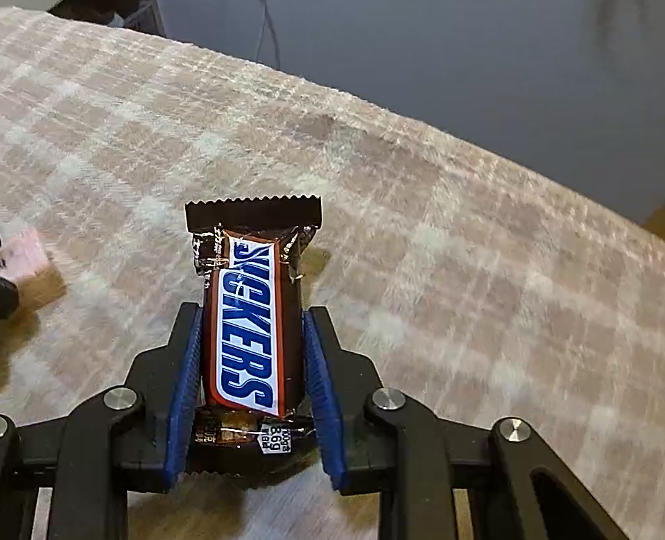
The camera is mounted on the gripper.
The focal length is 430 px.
The distance from the camera to the spot at x=386, y=229 is 16 cm.
The z-distance from the camera to the spot at x=140, y=211 is 15 cm.
The spot at x=169, y=525 sits 11 cm from the camera.
